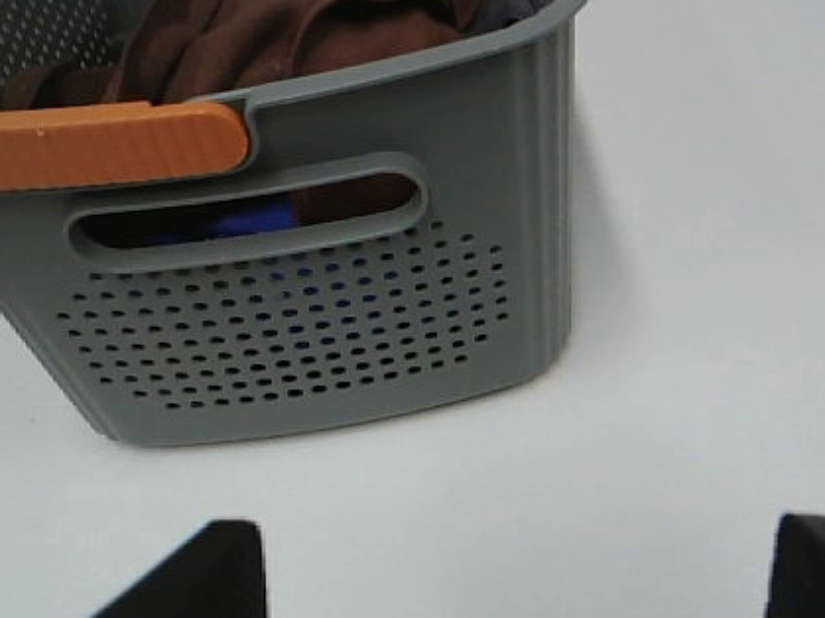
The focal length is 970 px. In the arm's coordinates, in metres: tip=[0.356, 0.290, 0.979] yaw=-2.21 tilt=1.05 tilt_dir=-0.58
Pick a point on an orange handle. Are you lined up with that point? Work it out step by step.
Orange handle: at (65, 142)
Spot straight below the gripper: below the image
Error right in the image: about -0.137 m
Error up in the image: about 0.175 m
Image right, in the arm's axes = (cos(yaw), sin(yaw)) = (cos(-2.21), sin(-2.21)) = (-0.597, -0.803)
Image up, in the arm's axes = (-sin(yaw), cos(yaw)) = (0.803, -0.597)
Move = error right * image right + error up * image up = -0.137 * (-0.597, -0.803) + 0.175 * (0.803, -0.597) = (0.222, 0.006) m
New position = tip + move = (0.356, 0.290) + (0.222, 0.006) = (0.578, 0.296) m
Distance to move = sqrt(0.222^2 + 0.006^2) = 0.222 m
Lined up (within 0.02 m)? 0.222 >= 0.02, so no
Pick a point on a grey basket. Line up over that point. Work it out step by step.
Grey basket: at (321, 313)
Spot straight below the gripper: below the image
Error right in the image: about -0.087 m
Error up in the image: about 0.192 m
Image right, in the arm's axes = (cos(yaw), sin(yaw)) = (cos(-2.21), sin(-2.21)) = (-0.597, -0.803)
Image up, in the arm's axes = (-sin(yaw), cos(yaw)) = (0.803, -0.597)
Move = error right * image right + error up * image up = -0.087 * (-0.597, -0.803) + 0.192 * (0.803, -0.597) = (0.206, -0.045) m
New position = tip + move = (0.356, 0.290) + (0.206, -0.045) = (0.562, 0.245) m
Distance to move = sqrt(0.206^2 + (-0.045)^2) = 0.211 m
Lined up before moving (within 0.02 m)? 0.211 >= 0.02, so no
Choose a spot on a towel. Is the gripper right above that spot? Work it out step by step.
Towel: at (270, 10)
Spot straight below the gripper: below the image
Error right in the image: about -0.111 m
Error up in the image: about 0.311 m
Image right, in the arm's axes = (cos(yaw), sin(yaw)) = (cos(-2.21), sin(-2.21)) = (-0.597, -0.803)
Image up, in the arm's axes = (-sin(yaw), cos(yaw)) = (0.803, -0.597)
Move = error right * image right + error up * image up = -0.111 * (-0.597, -0.803) + 0.311 * (0.803, -0.597) = (0.316, -0.097) m
New position = tip + move = (0.356, 0.290) + (0.316, -0.097) = (0.672, 0.193) m
Distance to move = sqrt(0.316^2 + (-0.097)^2) = 0.331 m
Lined up (within 0.02 m)? 0.331 >= 0.02, so no
